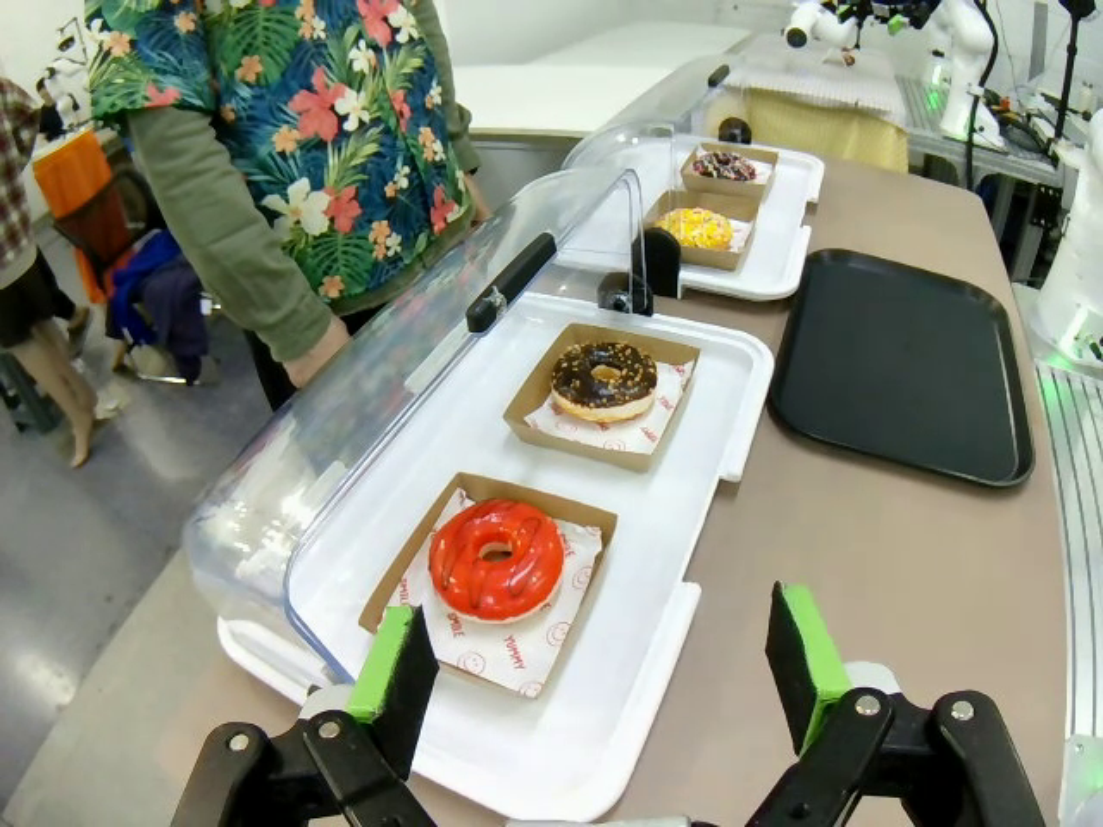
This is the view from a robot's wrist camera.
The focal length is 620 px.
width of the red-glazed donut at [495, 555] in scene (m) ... 0.09
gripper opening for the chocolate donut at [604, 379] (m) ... 0.09
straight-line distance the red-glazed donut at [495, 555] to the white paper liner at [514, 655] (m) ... 0.07
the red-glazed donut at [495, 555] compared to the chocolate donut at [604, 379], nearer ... red-glazed donut
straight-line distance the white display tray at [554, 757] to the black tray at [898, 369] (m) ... 0.48
